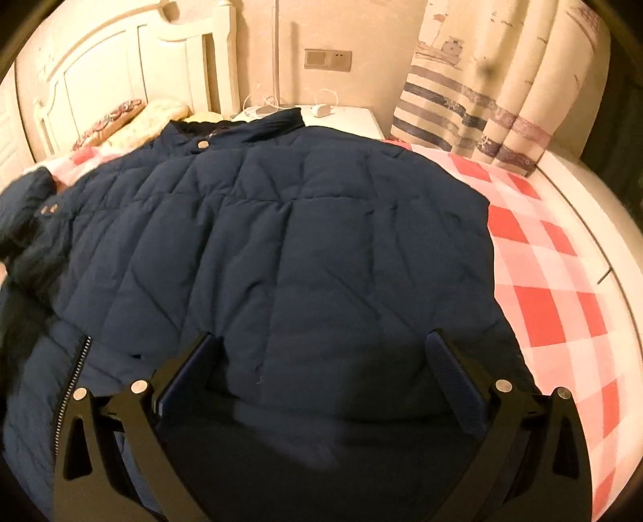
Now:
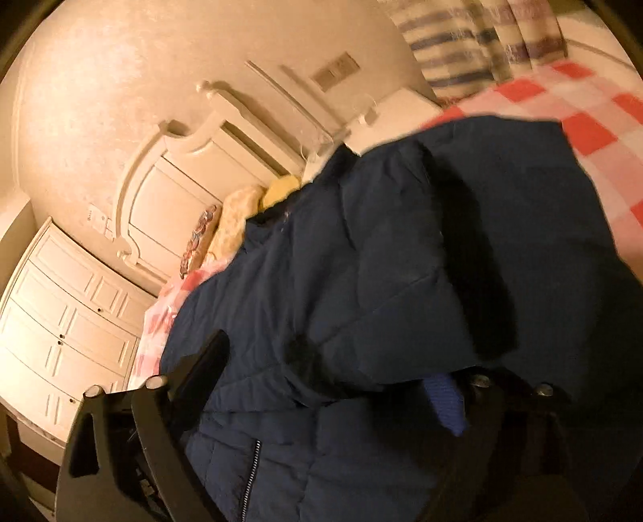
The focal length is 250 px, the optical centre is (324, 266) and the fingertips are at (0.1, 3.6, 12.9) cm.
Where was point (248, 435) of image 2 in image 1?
[78, 330]
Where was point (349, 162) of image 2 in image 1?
[291, 125]
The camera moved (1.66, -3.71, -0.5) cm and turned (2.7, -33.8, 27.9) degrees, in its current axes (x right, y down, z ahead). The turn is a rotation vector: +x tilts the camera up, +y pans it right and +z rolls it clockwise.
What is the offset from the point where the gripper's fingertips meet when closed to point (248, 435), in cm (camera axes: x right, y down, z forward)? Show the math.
In image 1: (78, 330)
Lens distortion: too large to triangulate
Depth by eye ≈ 15.1 cm
Right of the camera ≈ -5.7 cm
Down from the camera ≈ 12.9 cm
From the fingertips = (right, down, depth) - fingertips = (-5.7, 12.9, 15.1) - (0.1, 3.6, 12.9) = (-5.8, 9.3, 2.2) cm
Between the fingers? no
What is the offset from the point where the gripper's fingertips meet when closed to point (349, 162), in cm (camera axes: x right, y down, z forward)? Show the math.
In image 1: (291, 125)
Lens distortion: too large to triangulate
Depth by eye ≈ 24.4 cm
Right of the camera ≈ 2.6 cm
Down from the camera ≈ -10.8 cm
From the fingertips = (right, down, depth) - fingertips = (2.6, -10.8, 24.4) - (0.1, 3.6, 12.9) = (2.5, -14.4, 11.5) cm
Between the fingers? no
